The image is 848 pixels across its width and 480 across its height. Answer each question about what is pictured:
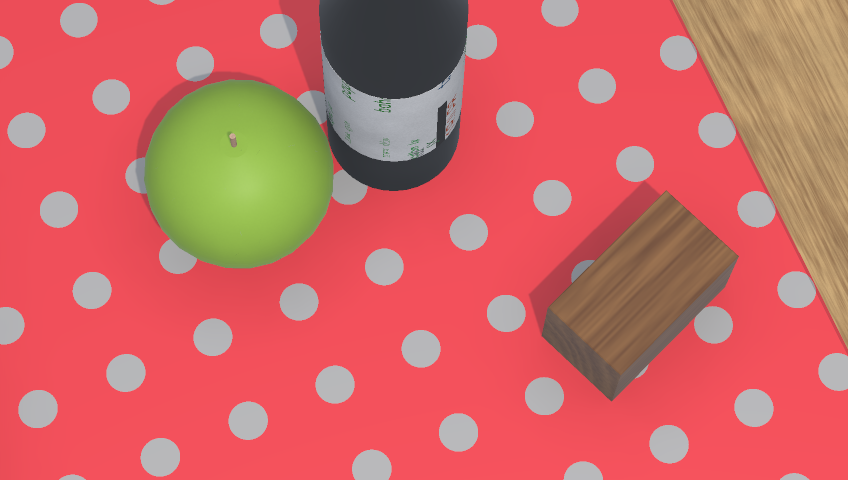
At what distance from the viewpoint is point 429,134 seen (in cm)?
104.5

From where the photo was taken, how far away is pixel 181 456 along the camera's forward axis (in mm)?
1065

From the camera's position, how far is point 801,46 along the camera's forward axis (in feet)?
6.84

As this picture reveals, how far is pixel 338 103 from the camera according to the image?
1.03 m

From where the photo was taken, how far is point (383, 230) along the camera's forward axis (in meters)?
1.10

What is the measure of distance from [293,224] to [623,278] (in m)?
0.14

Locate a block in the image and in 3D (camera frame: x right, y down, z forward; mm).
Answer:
(638, 295), at (91, 24, 1041)

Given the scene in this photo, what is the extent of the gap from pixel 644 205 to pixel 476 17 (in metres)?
0.12

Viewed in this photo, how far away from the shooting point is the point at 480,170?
3.632ft

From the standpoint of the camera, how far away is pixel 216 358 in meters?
1.08

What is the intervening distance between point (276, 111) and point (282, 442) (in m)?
0.14

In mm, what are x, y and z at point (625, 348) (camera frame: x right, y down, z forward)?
(85, 46, 1034)

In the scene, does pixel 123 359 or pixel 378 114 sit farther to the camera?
pixel 123 359

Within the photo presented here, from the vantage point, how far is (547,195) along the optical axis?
1104 millimetres

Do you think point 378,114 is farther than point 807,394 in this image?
No

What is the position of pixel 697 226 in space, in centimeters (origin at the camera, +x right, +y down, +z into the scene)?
(11.7, -0.6, 105.1)

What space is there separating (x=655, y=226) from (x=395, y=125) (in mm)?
122
